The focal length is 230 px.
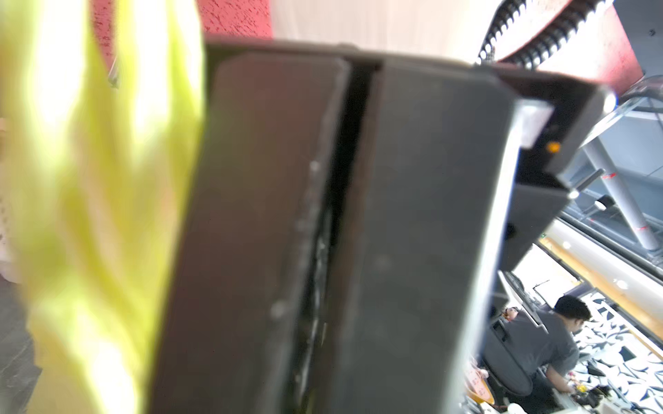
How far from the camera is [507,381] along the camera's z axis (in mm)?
1073

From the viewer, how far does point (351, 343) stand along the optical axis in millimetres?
29

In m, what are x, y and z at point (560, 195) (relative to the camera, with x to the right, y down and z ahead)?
(0.056, -0.002, 0.057)

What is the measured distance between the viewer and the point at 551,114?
56mm

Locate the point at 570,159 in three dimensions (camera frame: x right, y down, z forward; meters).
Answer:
(0.058, -0.010, 0.056)

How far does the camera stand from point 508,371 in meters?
1.106

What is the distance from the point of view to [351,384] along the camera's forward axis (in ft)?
0.092

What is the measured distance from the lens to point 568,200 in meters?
0.057

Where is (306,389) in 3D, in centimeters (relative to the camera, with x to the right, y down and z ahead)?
(-0.3, 2.6, 3.5)

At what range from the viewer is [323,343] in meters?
0.031

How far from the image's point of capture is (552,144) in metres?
0.056

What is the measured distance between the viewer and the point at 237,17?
22.23 inches
